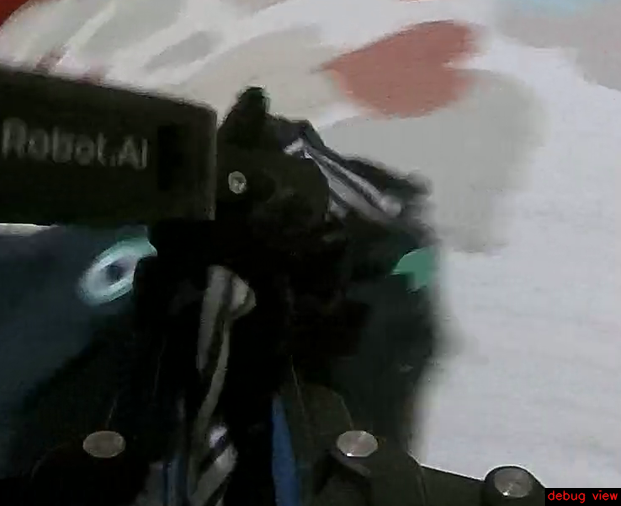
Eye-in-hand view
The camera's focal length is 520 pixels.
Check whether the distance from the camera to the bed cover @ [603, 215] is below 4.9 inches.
no

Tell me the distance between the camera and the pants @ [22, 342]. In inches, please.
8.1

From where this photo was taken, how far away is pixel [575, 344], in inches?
6.2

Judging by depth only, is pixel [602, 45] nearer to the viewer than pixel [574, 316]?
no

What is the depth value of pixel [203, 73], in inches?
13.6

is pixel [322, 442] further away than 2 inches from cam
yes

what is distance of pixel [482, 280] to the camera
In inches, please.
7.2

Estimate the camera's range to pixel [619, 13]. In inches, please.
9.5

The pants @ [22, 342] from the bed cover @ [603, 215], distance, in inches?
10.0

